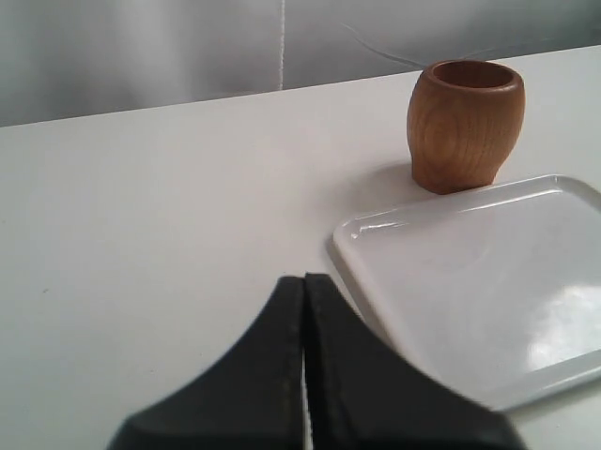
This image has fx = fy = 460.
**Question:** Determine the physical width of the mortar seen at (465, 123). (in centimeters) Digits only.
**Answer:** 9

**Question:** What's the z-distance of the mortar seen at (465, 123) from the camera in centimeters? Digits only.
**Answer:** 36

